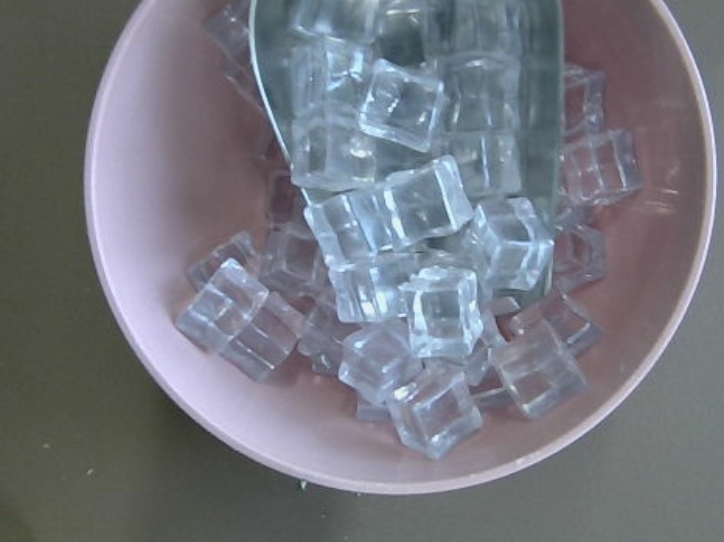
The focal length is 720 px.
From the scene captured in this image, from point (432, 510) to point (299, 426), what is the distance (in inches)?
3.91

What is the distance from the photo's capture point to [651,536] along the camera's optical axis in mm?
316

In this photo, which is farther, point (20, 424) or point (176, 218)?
point (20, 424)

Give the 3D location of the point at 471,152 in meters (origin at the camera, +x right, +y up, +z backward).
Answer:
(0.036, 0.039, -0.237)

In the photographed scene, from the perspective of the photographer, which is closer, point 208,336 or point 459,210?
point 459,210

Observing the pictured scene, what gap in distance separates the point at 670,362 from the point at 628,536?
0.263 feet

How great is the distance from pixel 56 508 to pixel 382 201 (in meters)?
0.227

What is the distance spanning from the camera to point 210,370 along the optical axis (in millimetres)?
259

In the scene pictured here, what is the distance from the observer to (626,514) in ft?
1.039

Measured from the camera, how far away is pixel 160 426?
1.106ft

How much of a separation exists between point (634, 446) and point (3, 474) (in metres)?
0.291

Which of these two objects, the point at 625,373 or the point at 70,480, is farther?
the point at 70,480

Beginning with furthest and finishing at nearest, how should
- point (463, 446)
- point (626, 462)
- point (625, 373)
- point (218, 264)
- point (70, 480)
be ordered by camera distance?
point (70, 480) → point (626, 462) → point (218, 264) → point (463, 446) → point (625, 373)

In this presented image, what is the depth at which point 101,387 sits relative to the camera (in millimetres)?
340

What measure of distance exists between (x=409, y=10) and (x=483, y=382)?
0.431ft

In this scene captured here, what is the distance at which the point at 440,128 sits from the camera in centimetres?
23.4

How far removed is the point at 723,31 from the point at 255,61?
21.2cm

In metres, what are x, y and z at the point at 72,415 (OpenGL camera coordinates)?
(-0.134, -0.067, -0.341)

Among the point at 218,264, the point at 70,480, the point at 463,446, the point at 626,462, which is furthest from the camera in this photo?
the point at 70,480

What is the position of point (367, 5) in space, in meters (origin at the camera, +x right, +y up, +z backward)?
(0.002, 0.089, -0.241)

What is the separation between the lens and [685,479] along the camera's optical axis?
1.030 ft

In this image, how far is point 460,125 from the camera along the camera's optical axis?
0.778ft

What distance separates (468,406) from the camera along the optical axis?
0.250 meters
